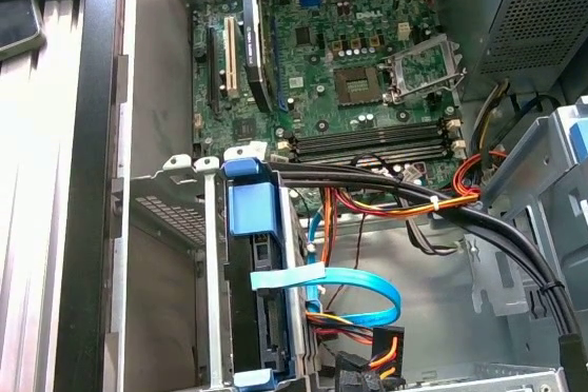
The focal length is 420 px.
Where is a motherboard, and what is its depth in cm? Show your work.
Position in the image: (335, 76)
Endpoints: (193, 78), (459, 78)
Span in pixels = 459 - 193 = 266 px
Real span ~ 25.4 cm
Distance from the camera = focal length * real span / span in pixels = 420 * 25.4 / 266 = 40.1 cm
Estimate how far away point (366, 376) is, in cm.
16.7
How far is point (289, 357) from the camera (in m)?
0.207
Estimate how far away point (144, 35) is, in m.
0.314
